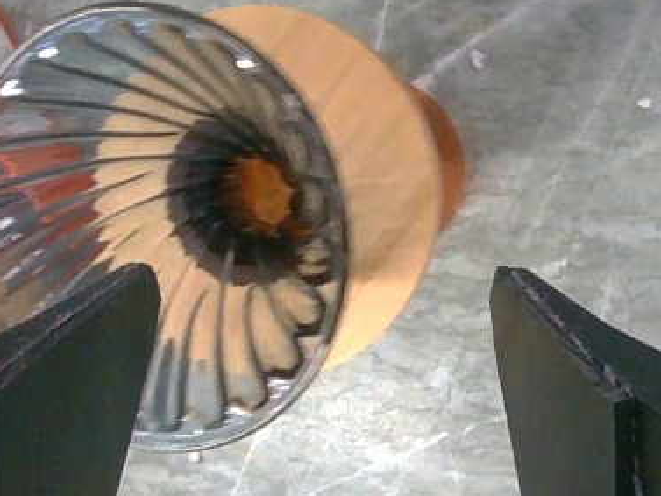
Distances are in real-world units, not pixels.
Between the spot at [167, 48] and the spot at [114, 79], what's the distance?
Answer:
2.5 cm
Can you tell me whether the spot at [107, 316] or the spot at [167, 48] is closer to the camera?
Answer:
the spot at [107, 316]
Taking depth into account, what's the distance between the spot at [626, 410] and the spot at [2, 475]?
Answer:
6.9 cm
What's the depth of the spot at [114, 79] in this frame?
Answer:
20.2 cm
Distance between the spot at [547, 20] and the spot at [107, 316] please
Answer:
27.5 cm
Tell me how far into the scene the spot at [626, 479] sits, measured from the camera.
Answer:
7.9 cm
